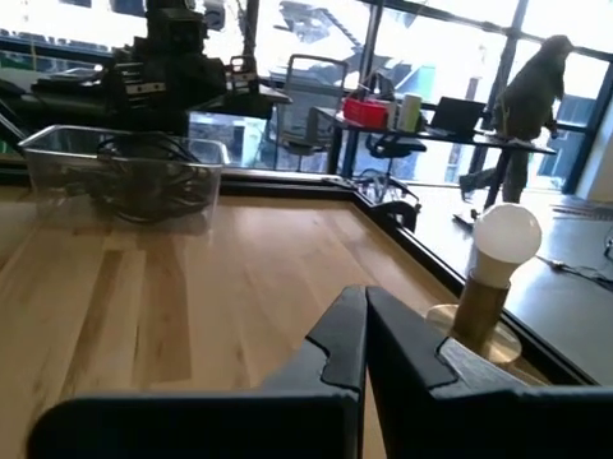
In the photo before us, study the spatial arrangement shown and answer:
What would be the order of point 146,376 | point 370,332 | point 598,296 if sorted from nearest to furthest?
1. point 370,332
2. point 146,376
3. point 598,296

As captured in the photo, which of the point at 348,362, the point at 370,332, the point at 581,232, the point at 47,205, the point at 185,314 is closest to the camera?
the point at 348,362

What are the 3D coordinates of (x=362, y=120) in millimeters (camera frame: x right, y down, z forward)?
(335, -652, 2456)

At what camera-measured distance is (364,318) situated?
8.3cm

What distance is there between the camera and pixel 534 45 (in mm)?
3954

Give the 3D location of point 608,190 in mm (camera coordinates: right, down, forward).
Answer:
(3573, -461, 4649)

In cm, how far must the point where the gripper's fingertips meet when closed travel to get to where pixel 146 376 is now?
27.3

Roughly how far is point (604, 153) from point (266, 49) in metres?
3.973

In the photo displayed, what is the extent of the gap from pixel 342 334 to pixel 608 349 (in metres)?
2.522

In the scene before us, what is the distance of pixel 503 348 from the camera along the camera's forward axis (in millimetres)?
385

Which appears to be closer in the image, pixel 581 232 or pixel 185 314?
pixel 185 314

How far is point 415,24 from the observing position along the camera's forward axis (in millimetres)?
3505

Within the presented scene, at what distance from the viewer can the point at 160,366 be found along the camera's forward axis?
337 millimetres

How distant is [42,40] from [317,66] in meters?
1.945

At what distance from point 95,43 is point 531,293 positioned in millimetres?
3414

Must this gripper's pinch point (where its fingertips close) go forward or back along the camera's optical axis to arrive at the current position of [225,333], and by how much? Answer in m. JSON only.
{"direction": "forward", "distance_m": 0.278}

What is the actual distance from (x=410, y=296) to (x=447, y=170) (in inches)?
155.18

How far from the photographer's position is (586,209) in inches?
177.11

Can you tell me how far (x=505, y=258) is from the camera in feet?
1.146

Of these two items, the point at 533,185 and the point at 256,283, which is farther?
the point at 533,185

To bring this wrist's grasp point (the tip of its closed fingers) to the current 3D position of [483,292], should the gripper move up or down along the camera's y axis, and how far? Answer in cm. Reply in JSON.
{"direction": "down", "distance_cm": 4.1}

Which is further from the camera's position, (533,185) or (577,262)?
(533,185)

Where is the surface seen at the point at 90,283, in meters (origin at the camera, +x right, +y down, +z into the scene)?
(-0.219, 0.055, 0.430)

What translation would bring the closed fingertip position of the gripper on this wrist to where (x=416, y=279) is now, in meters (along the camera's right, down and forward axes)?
(0.129, 0.048, 0.429)

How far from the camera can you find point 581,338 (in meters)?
2.059

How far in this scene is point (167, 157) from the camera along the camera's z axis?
57.6cm

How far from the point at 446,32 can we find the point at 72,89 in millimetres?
3461
